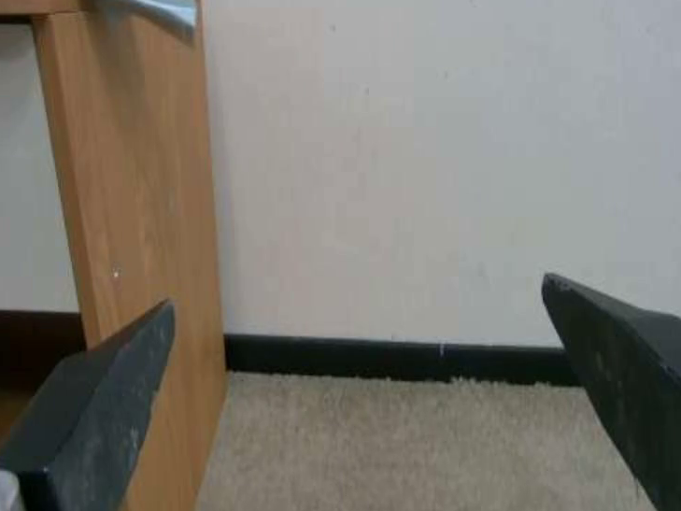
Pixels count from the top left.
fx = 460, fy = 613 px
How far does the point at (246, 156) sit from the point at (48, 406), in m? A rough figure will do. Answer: 0.61 m or so.
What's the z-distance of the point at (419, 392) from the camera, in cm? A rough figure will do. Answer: Around 77 cm.
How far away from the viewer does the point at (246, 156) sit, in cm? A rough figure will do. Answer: The point at (246, 156) sits about 67 cm away.
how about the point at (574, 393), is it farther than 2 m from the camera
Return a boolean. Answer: False
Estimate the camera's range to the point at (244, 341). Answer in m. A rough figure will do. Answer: 0.76 m, roughly.
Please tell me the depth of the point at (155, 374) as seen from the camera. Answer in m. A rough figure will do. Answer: The camera is 0.11 m from the point at (155, 374).
